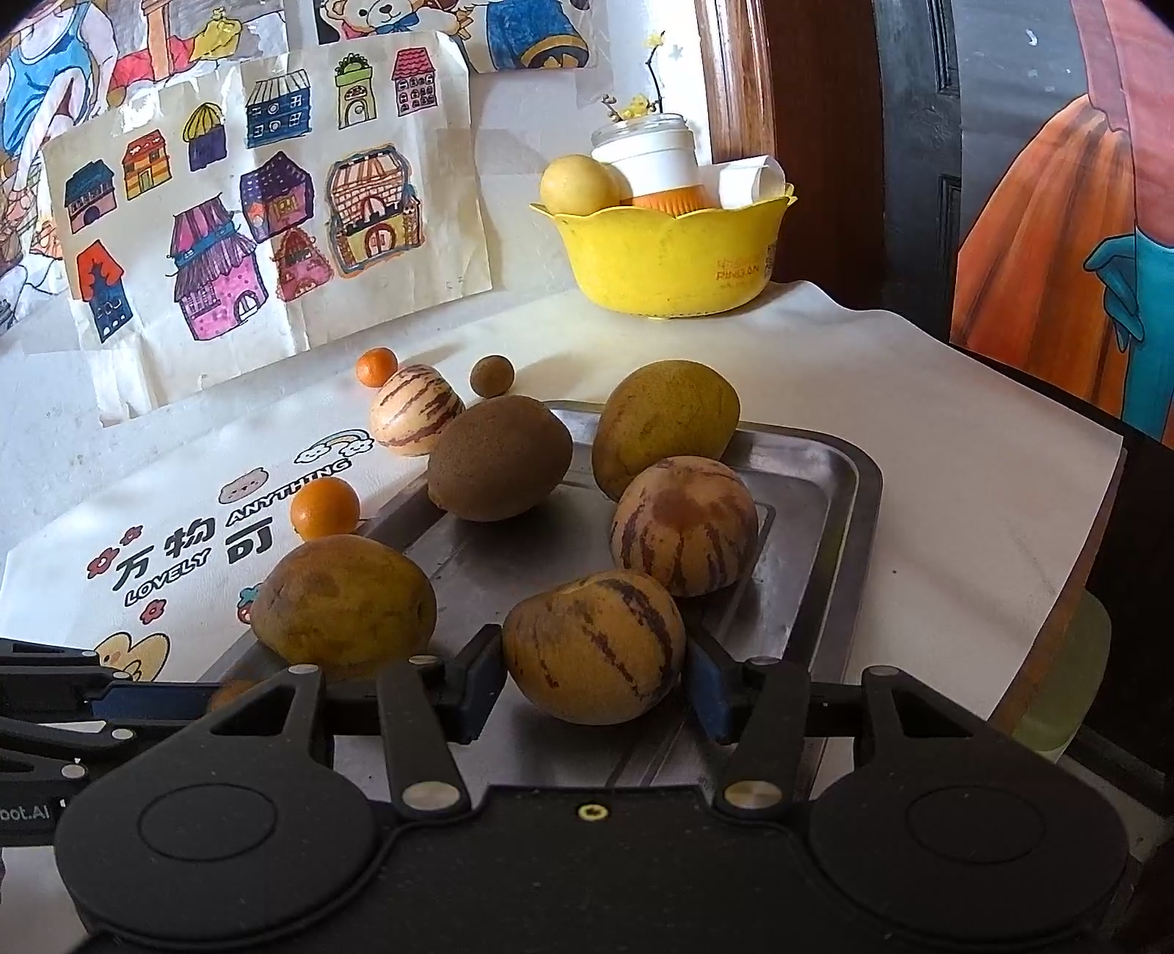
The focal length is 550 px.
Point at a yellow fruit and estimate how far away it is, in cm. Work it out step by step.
Location: (670, 409)
Edges: (592, 449), (734, 390)
Span in pixels = √((734 − 592)² + (449 − 390)²) = 154 px
Real span ≈ 6.5 cm
Depth = focal length × real span ÷ span in pixels = 550 × 6.5 ÷ 154 = 23.2 cm
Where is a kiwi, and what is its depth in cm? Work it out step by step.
Location: (503, 455)
Edges: (447, 511), (549, 409)
Span in pixels = √((549 − 447)² + (511 − 409)²) = 144 px
Real span ≈ 6.1 cm
Depth = focal length × real span ÷ span in pixels = 550 × 6.1 ÷ 144 = 23.3 cm
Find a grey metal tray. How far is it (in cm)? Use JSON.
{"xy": [813, 485], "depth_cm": 22.6}
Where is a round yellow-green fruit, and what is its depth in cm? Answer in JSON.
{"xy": [348, 604], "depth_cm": 15.1}
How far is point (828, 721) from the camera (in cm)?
8.6
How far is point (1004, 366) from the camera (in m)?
0.50
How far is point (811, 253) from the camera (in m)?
0.49
